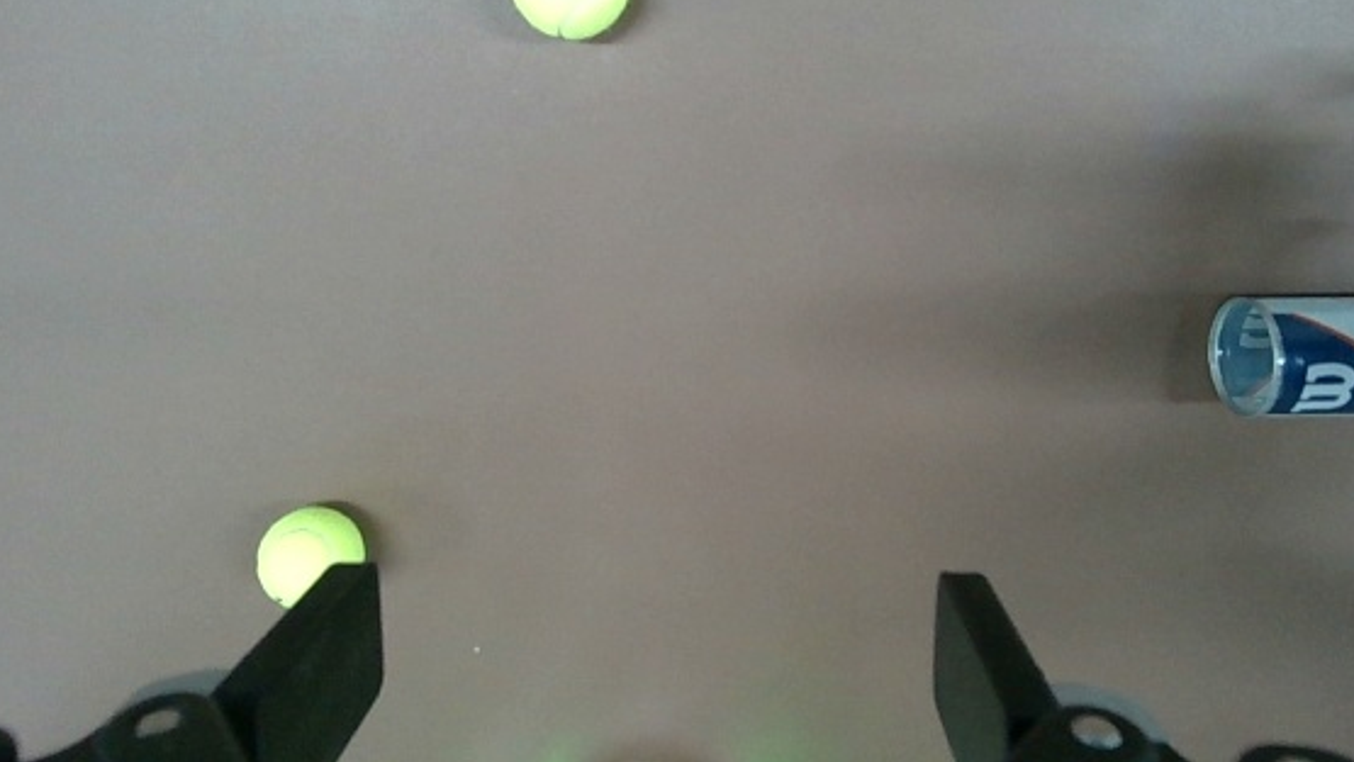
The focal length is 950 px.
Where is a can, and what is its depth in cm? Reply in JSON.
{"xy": [1321, 354], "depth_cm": 54.5}
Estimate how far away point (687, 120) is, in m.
0.592
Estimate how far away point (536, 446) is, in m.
0.645
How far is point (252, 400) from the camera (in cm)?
63.8
